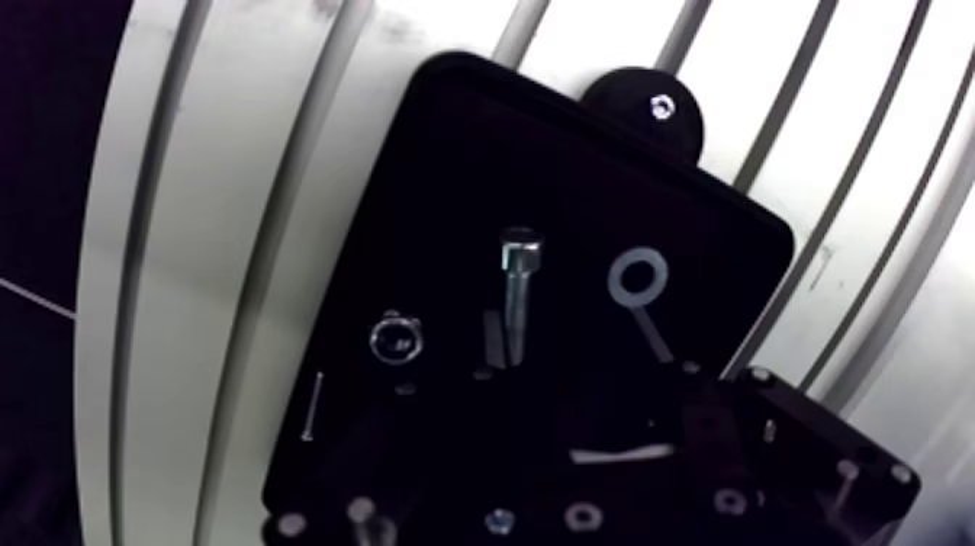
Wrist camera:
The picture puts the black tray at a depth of 168 mm.
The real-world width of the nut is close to 18 mm.
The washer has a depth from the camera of 193 mm.
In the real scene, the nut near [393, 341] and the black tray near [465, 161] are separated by 66 mm, point to point.
